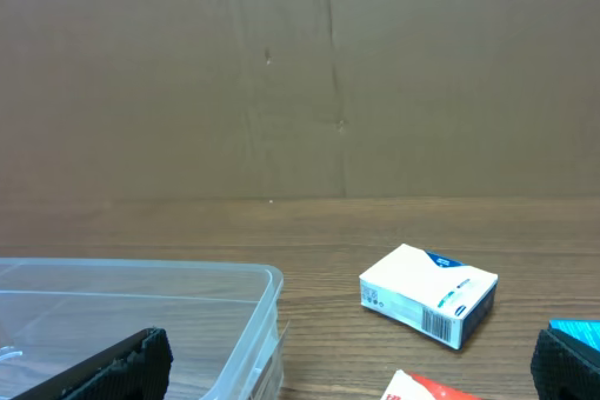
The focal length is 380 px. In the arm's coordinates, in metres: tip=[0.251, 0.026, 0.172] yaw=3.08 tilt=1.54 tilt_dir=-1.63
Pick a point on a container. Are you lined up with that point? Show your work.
Container: pixel (58, 306)
Where the gripper would land if it went straight down: below the picture
Offset right in the picture ≈ -0.279 m
Offset up in the picture ≈ 0.204 m
Picture right, in the arm's axes = (cos(yaw), sin(yaw)) = (cos(3.08), sin(3.08)) = (-0.998, 0.062)
Picture up, in the arm's axes = (-sin(yaw), cos(yaw)) = (-0.062, -0.998)
Move = offset right × picture right + offset up × picture up = -0.279 × (-0.998, 0.062) + 0.204 × (-0.062, -0.998) = (0.266, -0.221) m
Goal = tip + move = (0.251, 0.026) + (0.266, -0.221) = (0.517, -0.195) m
Length of the move = √(0.266² + (-0.221)²) = 0.346 m
Lined up (within 0.02 m)? 0.346 ≥ 0.02, so no
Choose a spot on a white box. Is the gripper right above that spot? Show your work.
White box: pixel (432, 292)
Where the gripper would land if it went straight down: below the picture
Offset right in the picture ≈ 0.065 m
Offset up in the picture ≈ 0.205 m
Picture right, in the arm's axes = (cos(yaw), sin(yaw)) = (cos(3.08), sin(3.08)) = (-0.998, 0.062)
Picture up, in the arm's axes = (-sin(yaw), cos(yaw)) = (-0.062, -0.998)
Move = offset right × picture right + offset up × picture up = 0.065 × (-0.998, 0.062) + 0.205 × (-0.062, -0.998) = (-0.078, -0.201) m
Goal = tip + move = (0.251, 0.026) + (-0.078, -0.201) = (0.173, -0.175) m
Length of the move = √((-0.078)² + (-0.201)²) = 0.216 m
Lined up (within 0.02 m)? 0.216 ≥ 0.02, so no
